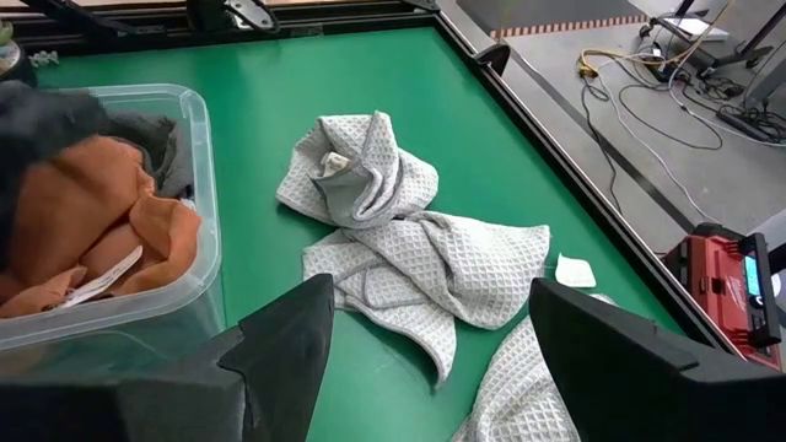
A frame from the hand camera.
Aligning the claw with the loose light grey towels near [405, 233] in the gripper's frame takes 0.4 centimeters left and 8.9 centimeters down.
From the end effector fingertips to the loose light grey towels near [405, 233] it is 27.5 centimeters.
